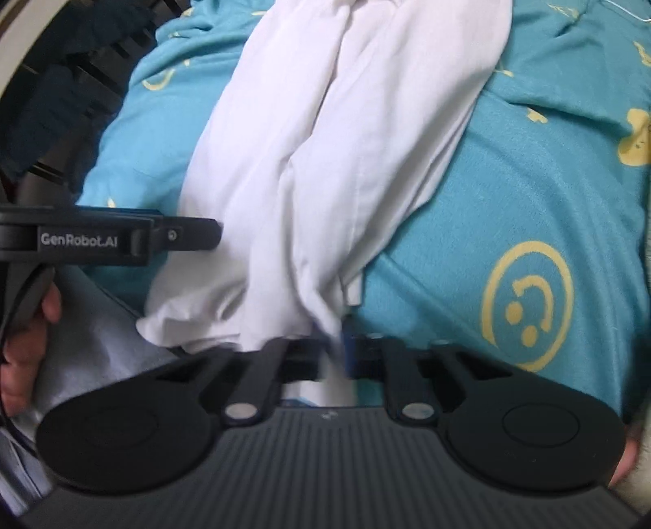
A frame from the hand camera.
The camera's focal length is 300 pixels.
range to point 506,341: 0.159 m
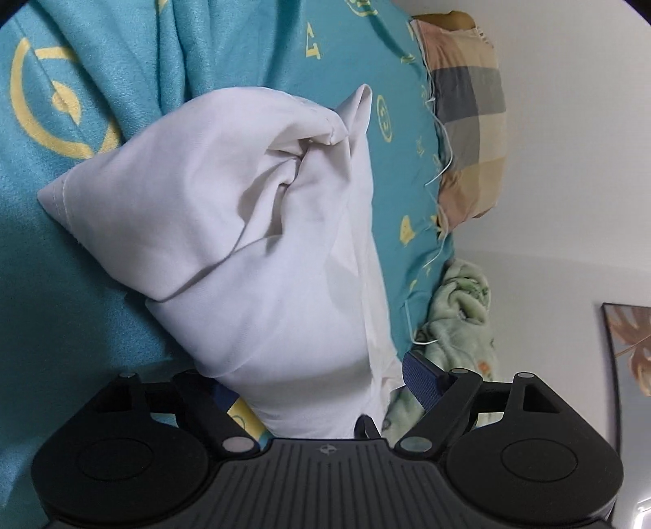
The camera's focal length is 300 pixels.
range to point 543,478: 0.040 m
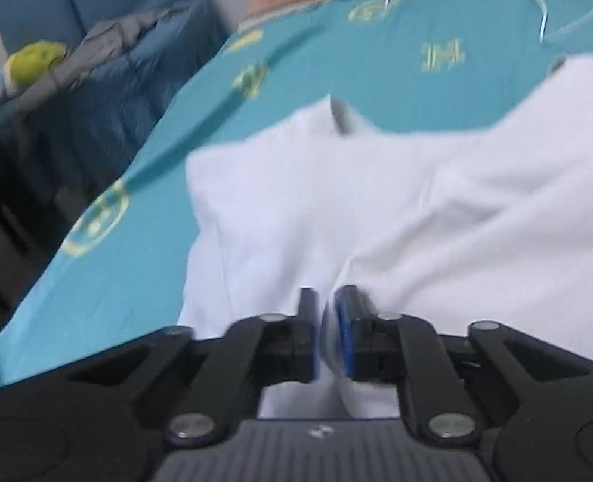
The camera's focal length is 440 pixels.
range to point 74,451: 0.052 m
